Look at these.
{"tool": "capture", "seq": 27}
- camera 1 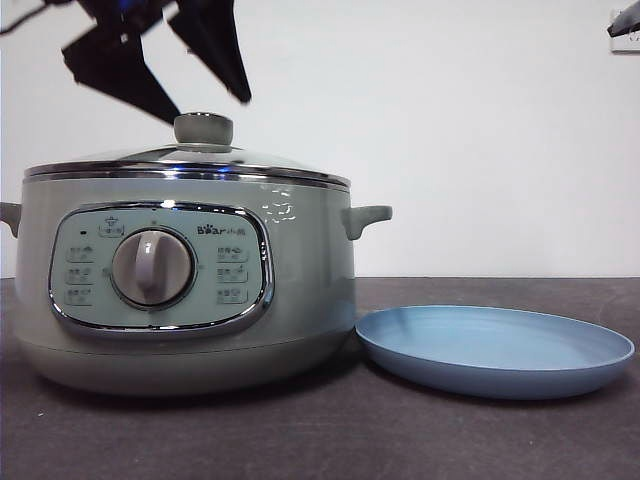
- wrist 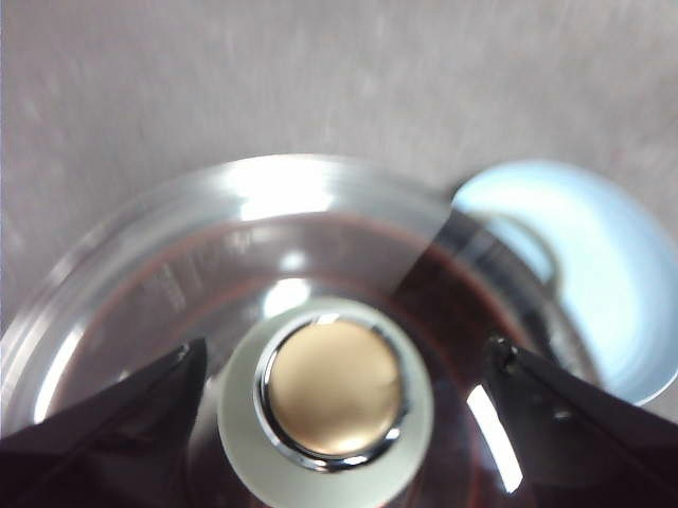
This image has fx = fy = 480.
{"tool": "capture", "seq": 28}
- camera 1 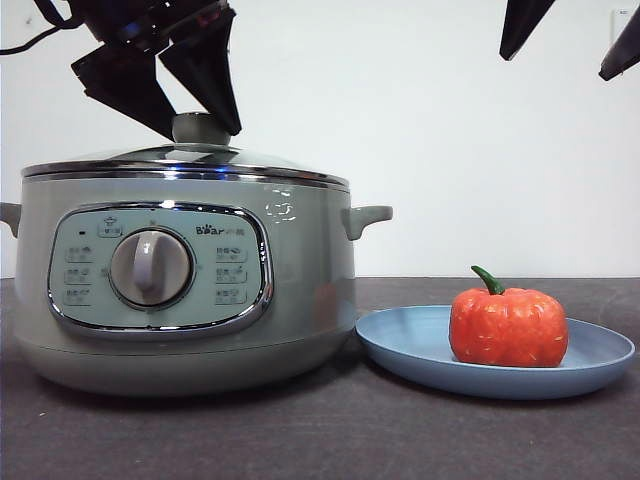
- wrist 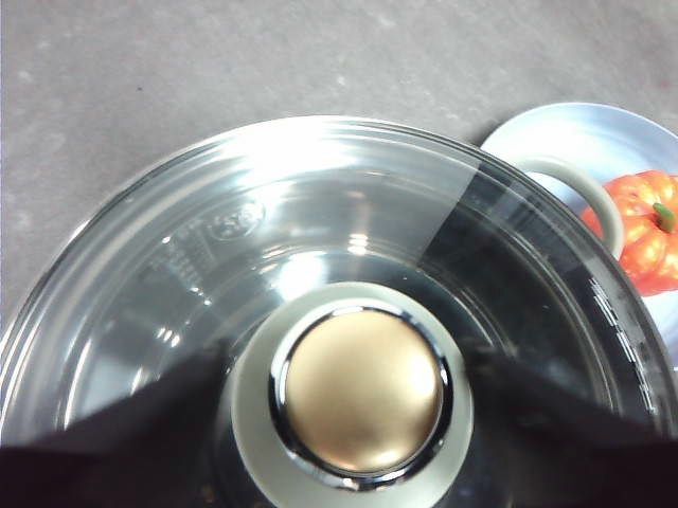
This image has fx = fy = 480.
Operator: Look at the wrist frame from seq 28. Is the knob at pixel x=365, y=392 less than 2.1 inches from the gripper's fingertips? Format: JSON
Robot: {"estimate": true}
